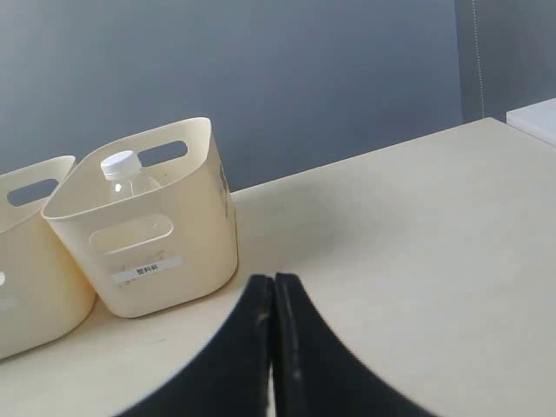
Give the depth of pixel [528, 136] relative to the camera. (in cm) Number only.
58.0
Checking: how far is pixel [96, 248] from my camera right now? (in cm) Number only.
41.9
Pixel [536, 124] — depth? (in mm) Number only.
588
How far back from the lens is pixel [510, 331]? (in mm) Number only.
326
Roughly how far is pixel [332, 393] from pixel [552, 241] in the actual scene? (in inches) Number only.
16.2
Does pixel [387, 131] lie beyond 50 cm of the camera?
yes
